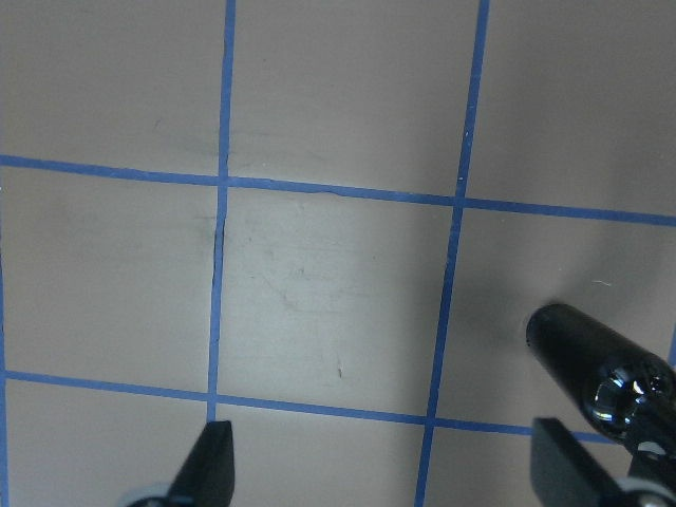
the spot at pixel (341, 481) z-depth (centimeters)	55
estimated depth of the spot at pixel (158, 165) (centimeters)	50
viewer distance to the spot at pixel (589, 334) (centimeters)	41
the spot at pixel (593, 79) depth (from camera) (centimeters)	47
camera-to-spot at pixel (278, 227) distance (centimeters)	50
